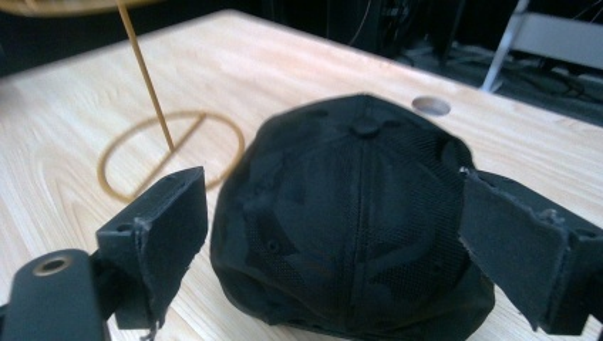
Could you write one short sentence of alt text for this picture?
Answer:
A dark cap sits on a light wooden table between two black gripper fingers.
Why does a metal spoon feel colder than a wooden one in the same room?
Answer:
Metal conducts heat away from your hand faster than wood does, so it feels colder.
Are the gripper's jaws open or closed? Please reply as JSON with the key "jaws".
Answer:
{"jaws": "open"}
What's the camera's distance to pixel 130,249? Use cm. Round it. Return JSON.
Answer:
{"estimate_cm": 6}
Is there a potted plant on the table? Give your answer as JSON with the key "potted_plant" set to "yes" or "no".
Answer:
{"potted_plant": "no"}
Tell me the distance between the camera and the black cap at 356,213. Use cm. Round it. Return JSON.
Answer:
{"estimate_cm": 14}
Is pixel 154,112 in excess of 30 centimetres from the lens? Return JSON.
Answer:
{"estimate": true}
